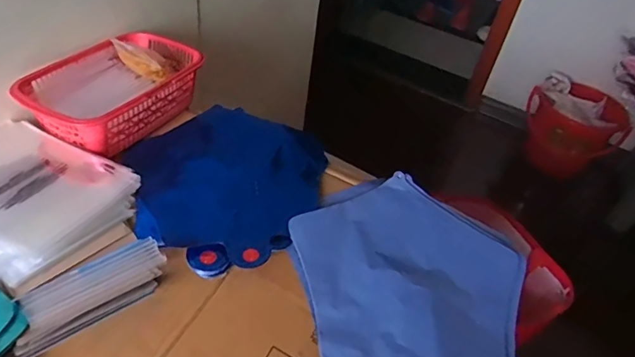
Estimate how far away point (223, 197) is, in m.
0.547
